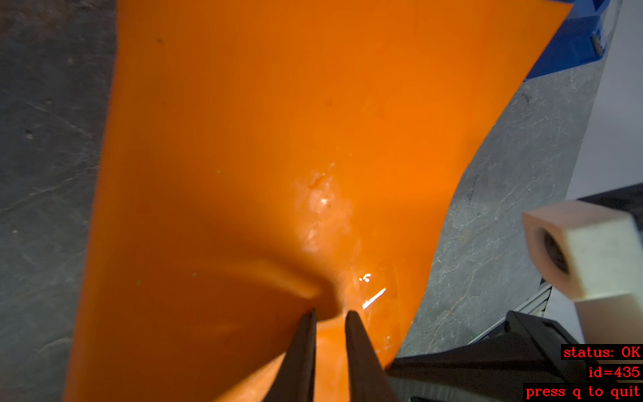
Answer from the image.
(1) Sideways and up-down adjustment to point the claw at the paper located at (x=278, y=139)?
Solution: left: 13 millimetres, then up: 72 millimetres
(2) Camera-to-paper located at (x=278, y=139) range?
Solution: 65 millimetres
